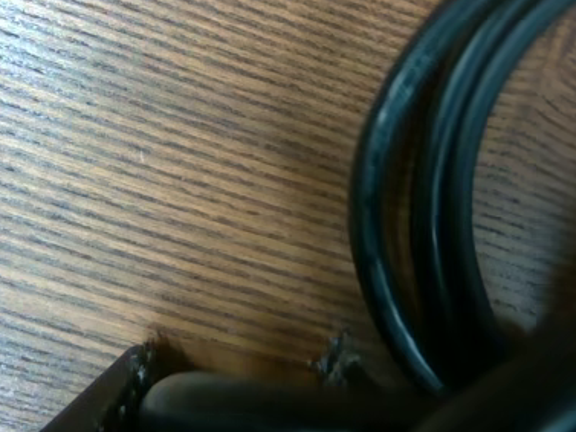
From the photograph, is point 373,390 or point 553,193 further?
point 553,193

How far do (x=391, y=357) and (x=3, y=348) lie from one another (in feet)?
0.253

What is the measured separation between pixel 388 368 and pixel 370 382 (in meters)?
0.024

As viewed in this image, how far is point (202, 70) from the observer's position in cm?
8.8

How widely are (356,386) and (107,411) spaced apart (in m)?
0.037

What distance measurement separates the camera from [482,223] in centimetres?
10.0

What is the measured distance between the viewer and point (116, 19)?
0.277 feet

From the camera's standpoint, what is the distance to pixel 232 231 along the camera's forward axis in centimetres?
9.4

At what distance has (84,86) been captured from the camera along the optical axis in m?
0.086

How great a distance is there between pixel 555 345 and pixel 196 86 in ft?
0.222

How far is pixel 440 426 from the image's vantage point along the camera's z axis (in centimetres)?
5.7

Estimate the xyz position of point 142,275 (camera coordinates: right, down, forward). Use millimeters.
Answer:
(-28, 11, 94)

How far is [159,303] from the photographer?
0.313 ft

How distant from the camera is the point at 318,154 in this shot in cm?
9.3

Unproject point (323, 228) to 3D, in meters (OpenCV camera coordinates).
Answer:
(0.006, 0.002, 0.096)

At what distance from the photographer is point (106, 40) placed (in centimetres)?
8.5

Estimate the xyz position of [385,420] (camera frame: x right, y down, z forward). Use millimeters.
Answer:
(13, 27, 69)

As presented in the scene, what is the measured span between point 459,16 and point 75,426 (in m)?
0.088

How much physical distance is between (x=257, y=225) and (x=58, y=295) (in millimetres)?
41
